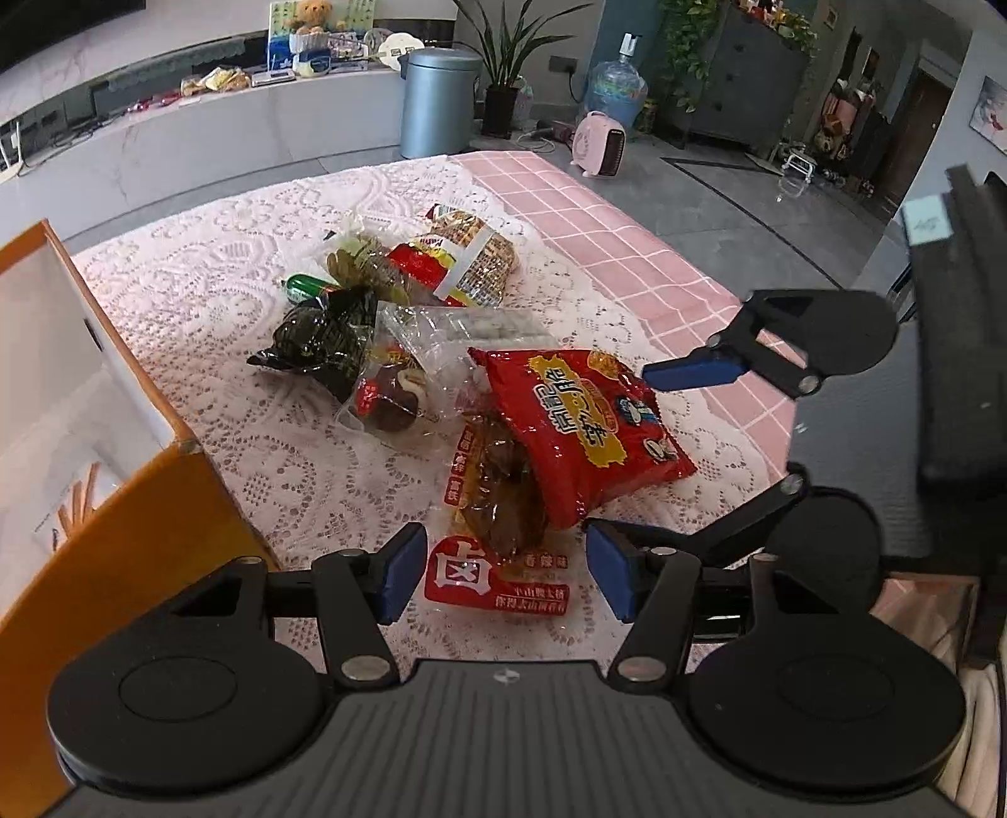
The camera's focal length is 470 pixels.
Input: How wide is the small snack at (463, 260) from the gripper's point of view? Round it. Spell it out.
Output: Six centimetres
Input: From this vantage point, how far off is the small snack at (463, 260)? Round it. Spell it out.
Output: Twenty-eight centimetres
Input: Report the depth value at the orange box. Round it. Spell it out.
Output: Nine centimetres
